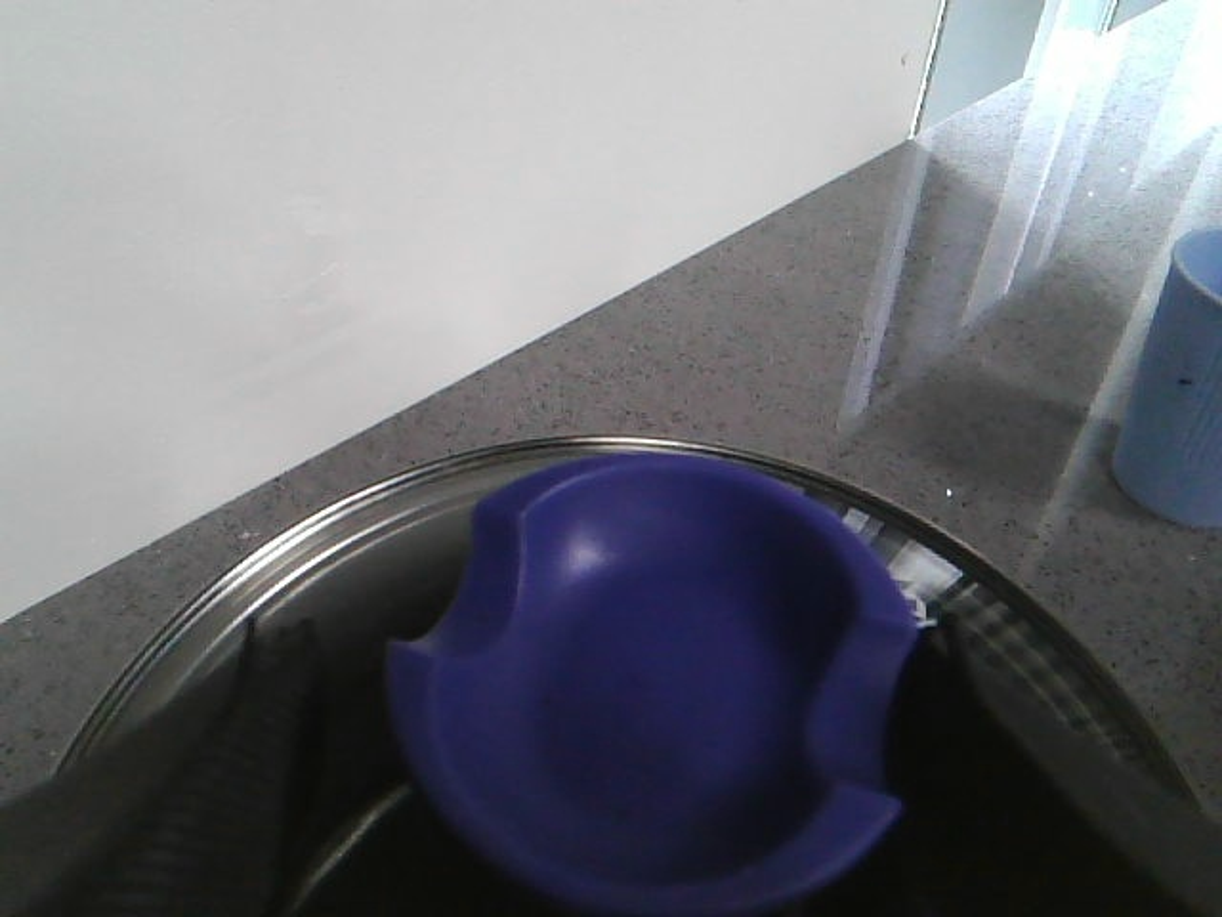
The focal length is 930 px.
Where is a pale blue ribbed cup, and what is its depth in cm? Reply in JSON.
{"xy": [1169, 449], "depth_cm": 38.3}
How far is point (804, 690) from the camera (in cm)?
11.8
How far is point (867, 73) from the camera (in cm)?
62.2
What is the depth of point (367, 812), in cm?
19.4
